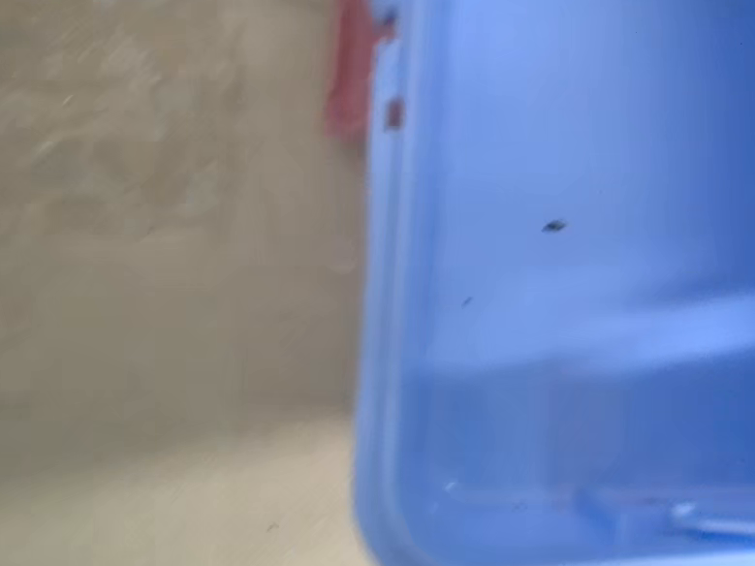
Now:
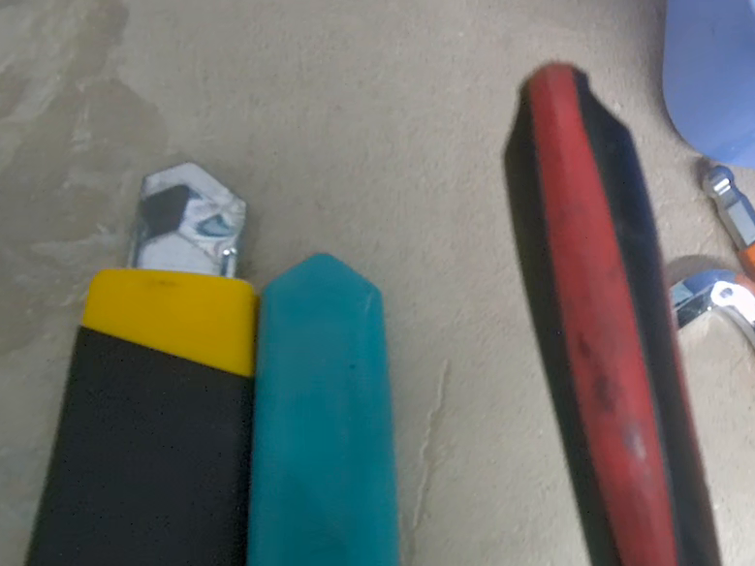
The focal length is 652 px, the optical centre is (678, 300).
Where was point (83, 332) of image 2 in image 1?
out of view
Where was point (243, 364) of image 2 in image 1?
out of view
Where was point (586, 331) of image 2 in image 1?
moved
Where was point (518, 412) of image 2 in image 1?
out of view
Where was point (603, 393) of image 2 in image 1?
moved
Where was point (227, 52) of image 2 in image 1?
out of view
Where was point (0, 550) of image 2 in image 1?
out of view
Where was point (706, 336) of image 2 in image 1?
out of view
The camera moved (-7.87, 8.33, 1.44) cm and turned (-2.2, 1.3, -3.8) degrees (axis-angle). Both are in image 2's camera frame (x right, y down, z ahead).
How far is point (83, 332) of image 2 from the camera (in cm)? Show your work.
In image 1: out of view, so can't triangulate
Depth by eye ≈ 12.5 cm
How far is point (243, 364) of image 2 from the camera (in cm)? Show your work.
In image 1: out of view, so can't triangulate
Depth by eye ≈ 13.6 cm
